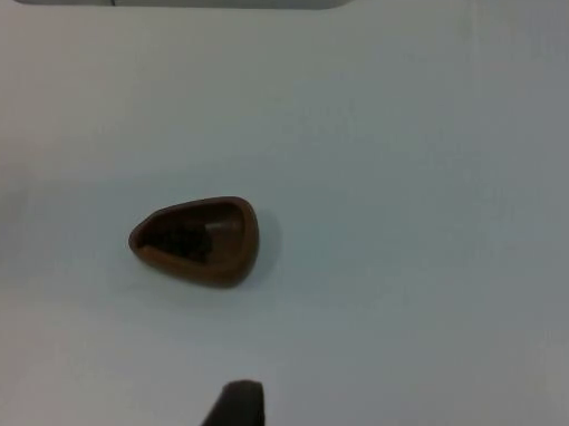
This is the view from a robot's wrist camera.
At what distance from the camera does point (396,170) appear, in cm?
55.3 cm
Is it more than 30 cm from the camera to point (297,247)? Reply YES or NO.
YES
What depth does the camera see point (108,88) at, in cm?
65.3 cm
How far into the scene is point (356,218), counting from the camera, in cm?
52.0 cm
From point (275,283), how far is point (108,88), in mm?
287 mm
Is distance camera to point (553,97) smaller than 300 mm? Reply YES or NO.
NO
